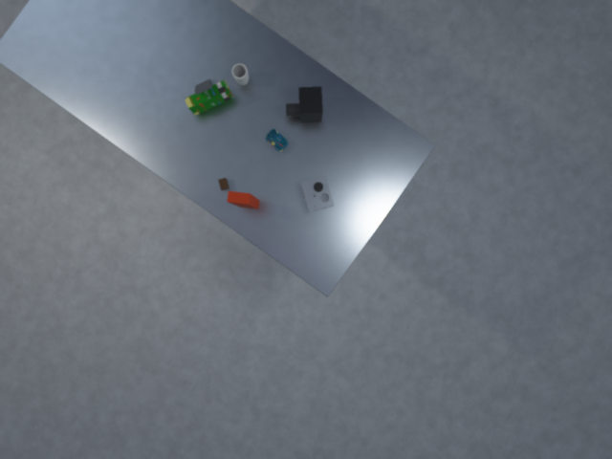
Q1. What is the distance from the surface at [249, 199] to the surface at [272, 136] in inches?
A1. 10.9 inches.

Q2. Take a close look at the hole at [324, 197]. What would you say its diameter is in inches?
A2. 1.1 inches.

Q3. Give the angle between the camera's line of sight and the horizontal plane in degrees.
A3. 89°.

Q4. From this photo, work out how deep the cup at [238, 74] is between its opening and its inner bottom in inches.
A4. 2.0 inches.

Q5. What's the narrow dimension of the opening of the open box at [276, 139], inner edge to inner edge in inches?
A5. 1.5 inches.

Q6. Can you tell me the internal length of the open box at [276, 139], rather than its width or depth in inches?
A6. 2.5 inches.

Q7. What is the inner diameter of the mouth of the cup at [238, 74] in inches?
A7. 1.5 inches.

